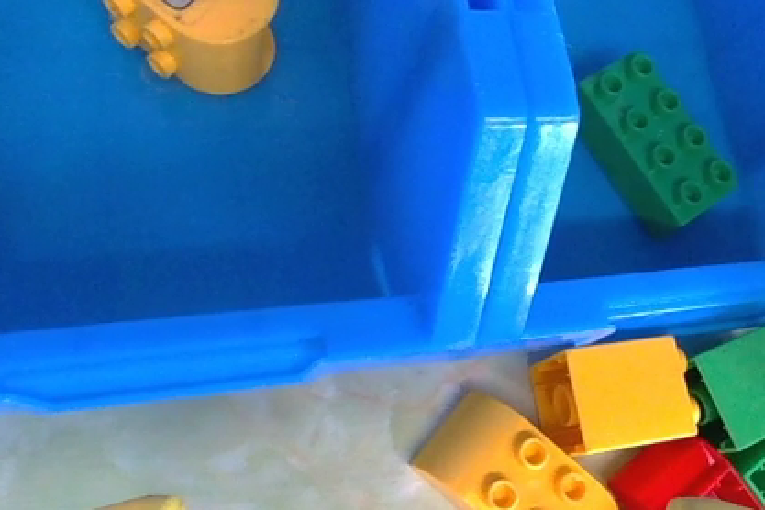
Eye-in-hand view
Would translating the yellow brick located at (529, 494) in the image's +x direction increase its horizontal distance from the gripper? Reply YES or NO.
YES
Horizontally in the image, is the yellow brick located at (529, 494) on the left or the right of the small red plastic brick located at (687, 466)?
left
